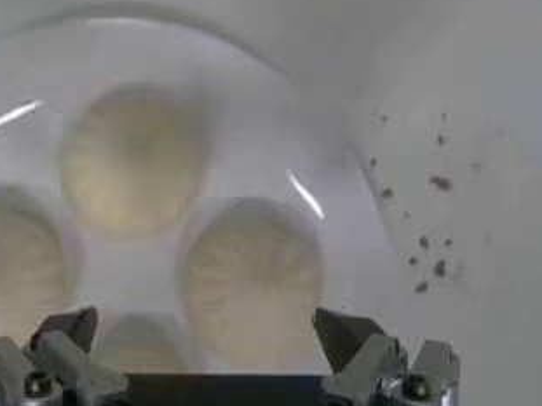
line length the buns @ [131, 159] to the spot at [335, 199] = 5 inches.
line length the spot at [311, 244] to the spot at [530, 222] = 6 inches.
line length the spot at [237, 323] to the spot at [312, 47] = 7 inches.
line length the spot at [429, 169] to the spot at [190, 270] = 7 inches.
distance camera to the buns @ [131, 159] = 13 inches.
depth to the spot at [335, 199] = 14 inches.
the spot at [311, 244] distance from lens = 14 inches.
